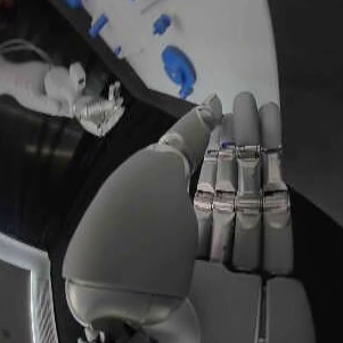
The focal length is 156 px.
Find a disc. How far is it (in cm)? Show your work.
Location: (177, 68)
Opposite edges: (165, 47), (192, 89)
Apparent size = sqrt((192 - 165)**2 + (89 - 47)**2) = 50 px
Real size ~ 6.1 cm
Distance from the camera = focal length * real size / apparent size = 156 * 6.1 / 50 = 19.0 cm
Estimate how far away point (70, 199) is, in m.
1.37
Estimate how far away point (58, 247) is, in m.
1.34
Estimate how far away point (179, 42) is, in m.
0.17
